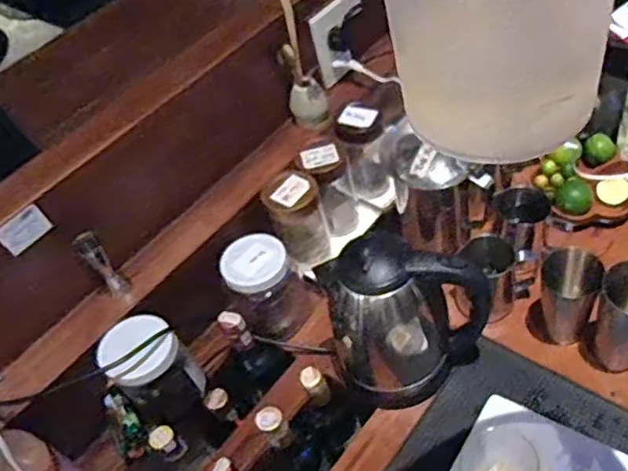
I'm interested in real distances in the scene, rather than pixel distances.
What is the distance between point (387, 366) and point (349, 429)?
148 mm

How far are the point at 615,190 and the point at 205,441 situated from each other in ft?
2.382

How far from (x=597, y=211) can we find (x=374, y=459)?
0.520 m

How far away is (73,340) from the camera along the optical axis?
0.837 metres

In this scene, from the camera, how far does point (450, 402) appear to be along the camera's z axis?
2.638ft

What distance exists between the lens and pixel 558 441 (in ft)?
2.317

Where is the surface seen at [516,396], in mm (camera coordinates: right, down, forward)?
(272, 215, 777)

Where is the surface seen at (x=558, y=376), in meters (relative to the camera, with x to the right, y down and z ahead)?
(0.336, 0.192, 0.788)

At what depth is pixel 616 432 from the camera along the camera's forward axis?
0.714 meters

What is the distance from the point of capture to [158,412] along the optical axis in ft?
2.808

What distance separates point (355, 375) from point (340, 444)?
0.138 m

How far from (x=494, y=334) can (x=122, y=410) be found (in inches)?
19.58

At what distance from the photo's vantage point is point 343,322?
75.8 centimetres

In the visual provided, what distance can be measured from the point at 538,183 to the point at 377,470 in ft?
1.719

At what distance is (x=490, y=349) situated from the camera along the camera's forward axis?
0.830 meters

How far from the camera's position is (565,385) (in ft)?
2.543

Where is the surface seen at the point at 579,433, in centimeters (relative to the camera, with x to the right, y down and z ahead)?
(33.6, 25.0, 71.4)

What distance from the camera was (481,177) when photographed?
79.6 cm
